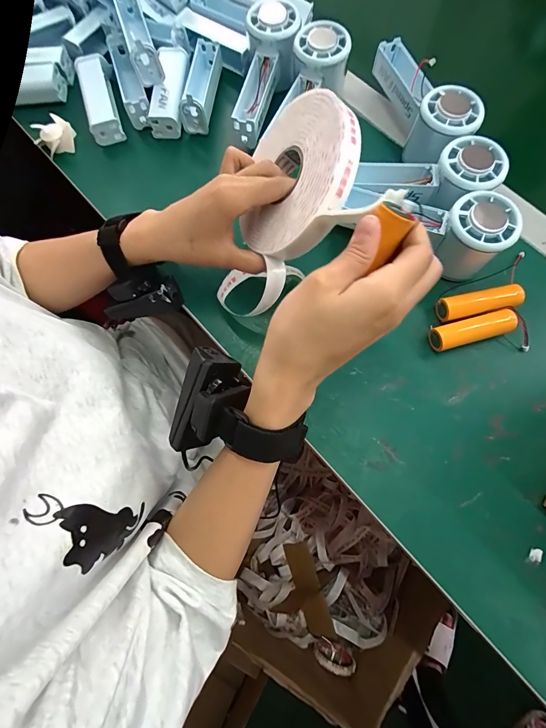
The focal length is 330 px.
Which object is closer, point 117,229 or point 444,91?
point 117,229

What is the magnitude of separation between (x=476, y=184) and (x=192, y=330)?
0.422 metres

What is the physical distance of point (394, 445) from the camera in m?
0.288

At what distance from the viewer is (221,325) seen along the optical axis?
32.5 cm

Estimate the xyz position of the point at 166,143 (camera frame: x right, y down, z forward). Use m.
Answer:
(-0.125, -0.258, 0.390)

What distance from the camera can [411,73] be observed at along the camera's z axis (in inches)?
14.14

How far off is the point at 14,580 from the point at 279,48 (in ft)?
1.619

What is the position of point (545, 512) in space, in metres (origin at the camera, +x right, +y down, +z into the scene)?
(0.221, 0.120, 0.271)

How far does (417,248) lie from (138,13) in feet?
1.487

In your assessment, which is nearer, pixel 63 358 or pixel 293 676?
pixel 63 358

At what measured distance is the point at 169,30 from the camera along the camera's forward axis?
382 mm

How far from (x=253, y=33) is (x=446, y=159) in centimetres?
24.9

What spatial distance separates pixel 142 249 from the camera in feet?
0.908

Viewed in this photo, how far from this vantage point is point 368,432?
0.293 meters

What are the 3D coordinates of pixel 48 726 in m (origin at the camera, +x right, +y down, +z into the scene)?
(-0.090, 0.145, 0.134)

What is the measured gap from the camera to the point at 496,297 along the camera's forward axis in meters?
0.306

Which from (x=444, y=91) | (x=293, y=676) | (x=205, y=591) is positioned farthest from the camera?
(x=293, y=676)

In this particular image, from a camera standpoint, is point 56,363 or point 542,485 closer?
point 56,363

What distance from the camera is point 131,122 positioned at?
384 millimetres

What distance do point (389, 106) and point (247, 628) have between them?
0.869 metres

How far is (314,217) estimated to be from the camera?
22.6 centimetres

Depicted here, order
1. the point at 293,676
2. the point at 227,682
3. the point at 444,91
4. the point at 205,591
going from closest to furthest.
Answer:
the point at 205,591
the point at 444,91
the point at 293,676
the point at 227,682

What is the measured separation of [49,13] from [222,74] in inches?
9.06
